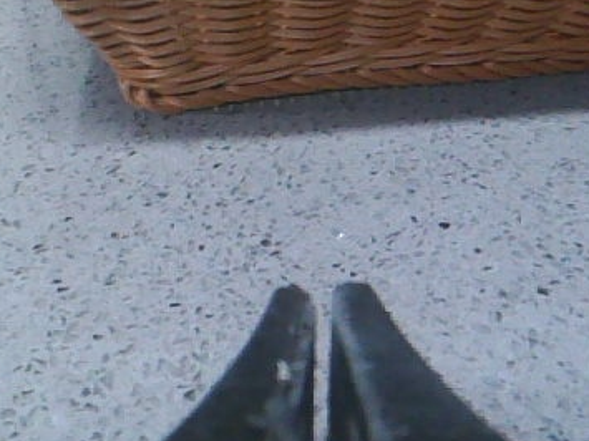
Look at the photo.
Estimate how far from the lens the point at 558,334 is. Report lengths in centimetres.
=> Around 17.6 cm.
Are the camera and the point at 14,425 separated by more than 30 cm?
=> Nope.
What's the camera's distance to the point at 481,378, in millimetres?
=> Around 168 mm.
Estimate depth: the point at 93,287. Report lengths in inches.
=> Around 7.5 in.
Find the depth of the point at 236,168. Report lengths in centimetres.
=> Around 22.4 cm.
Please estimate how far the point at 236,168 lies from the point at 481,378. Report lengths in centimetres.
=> Around 9.0 cm.
